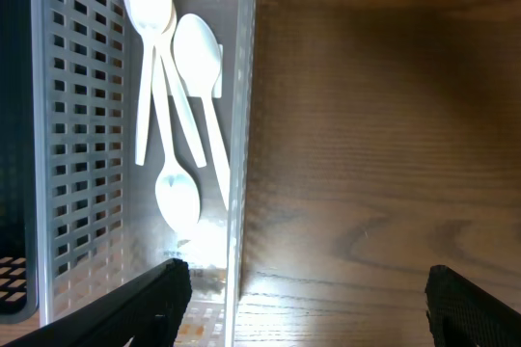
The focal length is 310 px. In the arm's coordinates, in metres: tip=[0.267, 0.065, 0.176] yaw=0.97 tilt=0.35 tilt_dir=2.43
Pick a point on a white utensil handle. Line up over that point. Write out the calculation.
White utensil handle: pixel (219, 157)
Spot straight below the gripper: (298, 193)
Gap right in the image ≈ -0.069 m
Gap up in the image ≈ 0.033 m
Image right, in the arm's axes = (cos(yaw), sin(yaw)) = (cos(0.97), sin(0.97)) = (0.565, 0.825)
Image up, in the arm's axes = (-sin(yaw), cos(yaw)) = (-0.825, 0.565)
Move = gap right × image right + gap up × image up = -0.069 × (0.565, 0.825) + 0.033 × (-0.825, 0.565) = (-0.066, -0.038) m
New position = tip + move = (0.267, 0.065) + (-0.066, -0.038) = (0.201, 0.027) m
Distance to move = √((-0.066)² + (-0.038)²) = 0.076 m
Lined up before moving (within 0.02 m)? 0.076 ≥ 0.02, so no
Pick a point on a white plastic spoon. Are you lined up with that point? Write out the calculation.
White plastic spoon: pixel (149, 19)
Spot straight below the gripper: (298, 193)
Gap right in the image ≈ -0.119 m
Gap up in the image ≈ 0.142 m
Image right, in the arm's axes = (cos(yaw), sin(yaw)) = (cos(0.97), sin(0.97)) = (0.565, 0.825)
Image up, in the arm's axes = (-sin(yaw), cos(yaw)) = (-0.825, 0.565)
Move = gap right × image right + gap up × image up = -0.119 × (0.565, 0.825) + 0.142 × (-0.825, 0.565) = (-0.184, -0.018) m
New position = tip + move = (0.267, 0.065) + (-0.184, -0.018) = (0.083, 0.047) m
Distance to move = √((-0.184)² + (-0.018)²) = 0.185 m
Lined up (within 0.02 m)? 0.185 ≥ 0.02, so no
